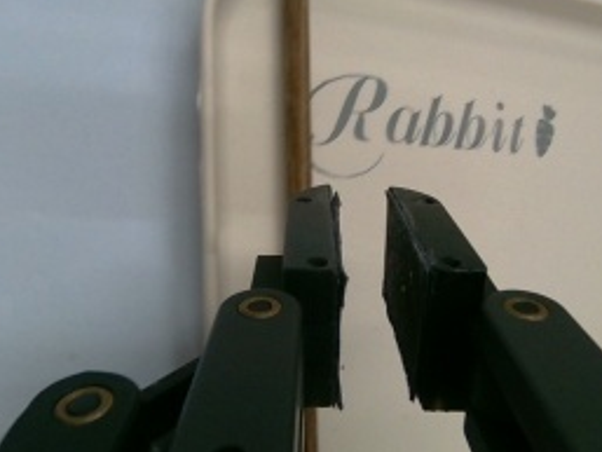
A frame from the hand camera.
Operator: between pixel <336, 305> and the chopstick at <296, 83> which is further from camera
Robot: In terms of distance to the camera, between pixel <336, 305> and the chopstick at <296, 83> the larger belongs to the chopstick at <296, 83>.
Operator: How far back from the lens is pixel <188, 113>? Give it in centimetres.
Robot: From where the picture was taken, pixel <188, 113> is about 13.4 cm away.
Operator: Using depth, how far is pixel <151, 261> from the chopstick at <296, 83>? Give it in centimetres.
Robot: In the real scene, pixel <151, 261> and the chopstick at <296, 83> are separated by 6.3 cm, point to point.
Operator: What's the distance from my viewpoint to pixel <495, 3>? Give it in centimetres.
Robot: Pixel <495, 3> appears at a camera distance of 16.7 cm.
